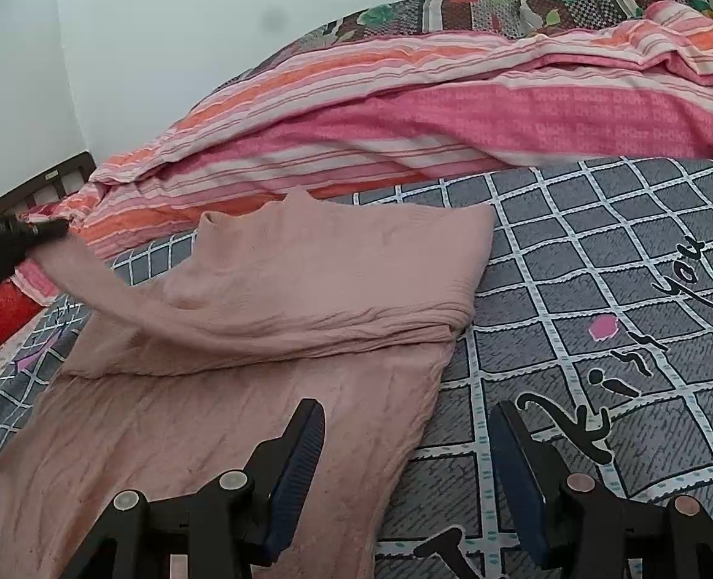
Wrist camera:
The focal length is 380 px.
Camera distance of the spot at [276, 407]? 16.7cm
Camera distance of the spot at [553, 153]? 30.6cm
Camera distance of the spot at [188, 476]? 13.8cm
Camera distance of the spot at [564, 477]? 6.7cm
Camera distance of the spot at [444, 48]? 36.1cm
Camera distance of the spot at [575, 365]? 14.0cm
